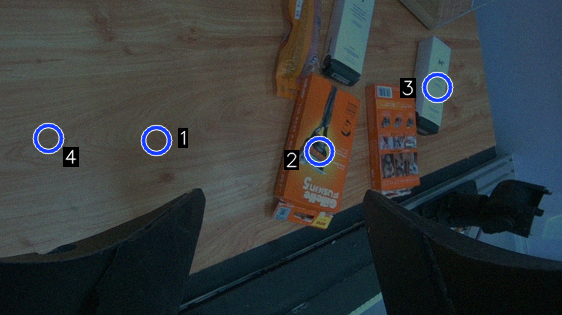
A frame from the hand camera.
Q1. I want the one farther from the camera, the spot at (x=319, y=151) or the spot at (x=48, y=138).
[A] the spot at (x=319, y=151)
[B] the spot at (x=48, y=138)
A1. A

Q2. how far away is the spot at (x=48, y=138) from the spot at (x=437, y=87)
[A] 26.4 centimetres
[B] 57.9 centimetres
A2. B

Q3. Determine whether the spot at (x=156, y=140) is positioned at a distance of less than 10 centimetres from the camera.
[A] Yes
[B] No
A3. B

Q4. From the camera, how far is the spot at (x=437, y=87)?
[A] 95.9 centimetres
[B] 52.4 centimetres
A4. B

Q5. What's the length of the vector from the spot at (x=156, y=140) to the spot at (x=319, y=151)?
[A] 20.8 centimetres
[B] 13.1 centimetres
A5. A

